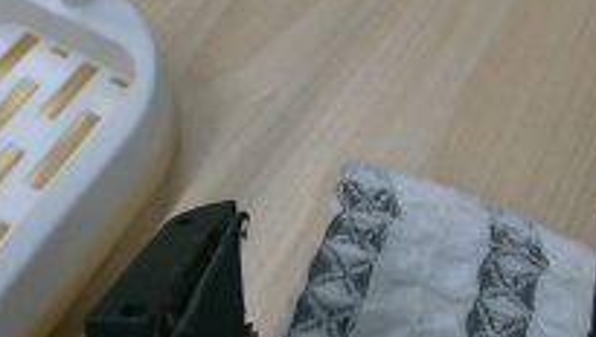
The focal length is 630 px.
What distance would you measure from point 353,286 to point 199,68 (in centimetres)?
7.6

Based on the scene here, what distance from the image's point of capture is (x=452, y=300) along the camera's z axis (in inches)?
5.47

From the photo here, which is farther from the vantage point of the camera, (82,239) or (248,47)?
(248,47)

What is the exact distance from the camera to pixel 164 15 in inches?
7.31

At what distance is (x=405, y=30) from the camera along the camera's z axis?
180 millimetres

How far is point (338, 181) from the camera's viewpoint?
0.152 m

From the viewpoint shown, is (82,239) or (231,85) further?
(231,85)

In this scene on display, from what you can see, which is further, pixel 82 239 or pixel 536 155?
pixel 536 155

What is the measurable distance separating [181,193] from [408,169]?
0.187 feet

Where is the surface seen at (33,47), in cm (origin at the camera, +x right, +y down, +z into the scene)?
(-6.4, -2.9, 16.3)

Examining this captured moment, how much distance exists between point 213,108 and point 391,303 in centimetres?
7.0

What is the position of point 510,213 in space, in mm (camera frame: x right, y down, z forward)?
(51, 11, 147)

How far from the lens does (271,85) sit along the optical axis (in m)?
0.173

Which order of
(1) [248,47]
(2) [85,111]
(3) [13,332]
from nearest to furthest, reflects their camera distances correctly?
(3) [13,332], (2) [85,111], (1) [248,47]

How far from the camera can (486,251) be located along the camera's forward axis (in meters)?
0.142

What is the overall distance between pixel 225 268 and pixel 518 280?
0.256 ft

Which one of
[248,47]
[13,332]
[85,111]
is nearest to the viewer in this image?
[13,332]

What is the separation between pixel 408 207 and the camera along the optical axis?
0.148 m

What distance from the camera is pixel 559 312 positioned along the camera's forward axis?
5.34 inches

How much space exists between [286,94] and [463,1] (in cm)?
6.1

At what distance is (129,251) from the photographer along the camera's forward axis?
152 mm

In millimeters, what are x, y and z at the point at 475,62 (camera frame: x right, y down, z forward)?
(50, -30, 174)

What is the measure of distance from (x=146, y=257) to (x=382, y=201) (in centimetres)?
7.6
